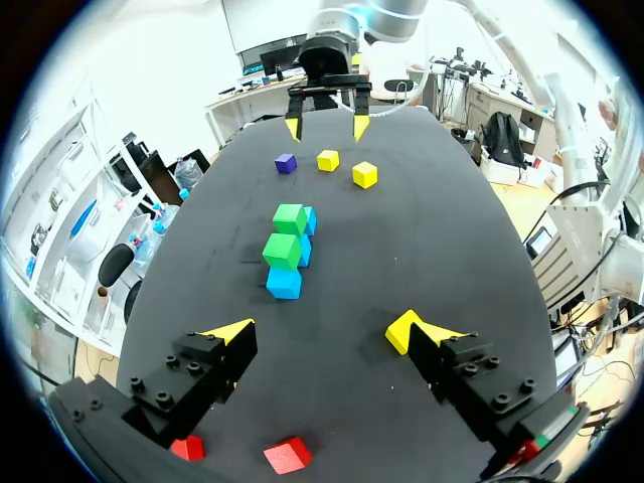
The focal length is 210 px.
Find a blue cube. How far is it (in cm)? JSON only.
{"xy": [285, 282], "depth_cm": 22.3}
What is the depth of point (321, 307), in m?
0.233
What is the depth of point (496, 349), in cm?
16.2
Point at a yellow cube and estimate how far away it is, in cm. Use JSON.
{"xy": [365, 173], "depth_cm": 32.1}
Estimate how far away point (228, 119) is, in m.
2.576
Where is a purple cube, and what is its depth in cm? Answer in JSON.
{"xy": [285, 163], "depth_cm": 38.5}
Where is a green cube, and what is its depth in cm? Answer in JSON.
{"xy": [283, 251], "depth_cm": 21.3}
